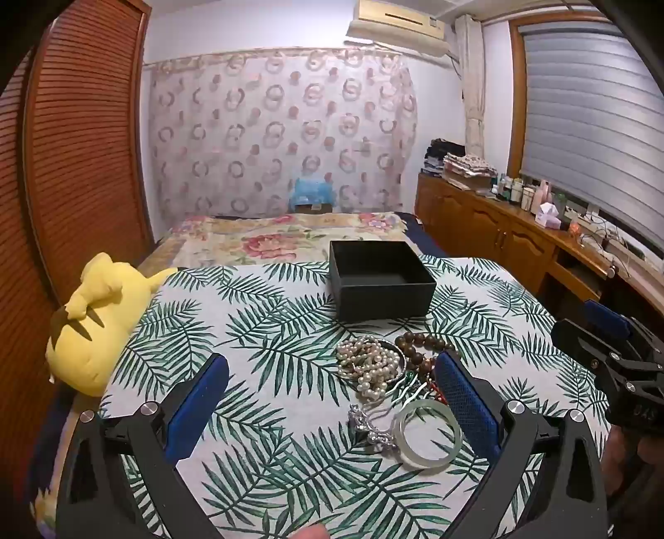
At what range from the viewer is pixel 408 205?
231.8cm

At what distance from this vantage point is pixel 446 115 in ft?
6.06

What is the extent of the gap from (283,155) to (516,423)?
2209 mm

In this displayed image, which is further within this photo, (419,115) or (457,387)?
(419,115)

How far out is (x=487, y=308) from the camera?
36.1cm

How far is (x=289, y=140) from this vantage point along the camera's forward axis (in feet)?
6.08

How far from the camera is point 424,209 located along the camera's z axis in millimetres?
2164

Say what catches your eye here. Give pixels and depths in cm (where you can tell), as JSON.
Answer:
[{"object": "palm-leaf cloth", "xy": [257, 332], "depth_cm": 30.9}, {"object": "open black box", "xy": [380, 280]}, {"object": "brown bead bracelet", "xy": [419, 341]}, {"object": "yellow plush toy", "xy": [93, 328]}, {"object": "flowered bedspread", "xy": [270, 236], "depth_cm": 128.9}, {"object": "pale green bangle", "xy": [430, 433]}]

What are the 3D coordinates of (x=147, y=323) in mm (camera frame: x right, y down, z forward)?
(-269, 60, 299)

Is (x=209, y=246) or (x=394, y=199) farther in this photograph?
(x=394, y=199)

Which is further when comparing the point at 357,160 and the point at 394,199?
the point at 394,199

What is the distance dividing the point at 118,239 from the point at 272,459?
46.18 inches

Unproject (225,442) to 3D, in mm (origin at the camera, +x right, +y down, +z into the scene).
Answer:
(-96, 145, 184)

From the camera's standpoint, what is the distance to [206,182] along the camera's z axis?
1.88 m

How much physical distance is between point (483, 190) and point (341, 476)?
1.95m

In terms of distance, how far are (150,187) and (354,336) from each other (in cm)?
238.9

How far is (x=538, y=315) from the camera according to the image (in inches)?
13.51

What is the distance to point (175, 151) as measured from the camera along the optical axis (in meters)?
1.66
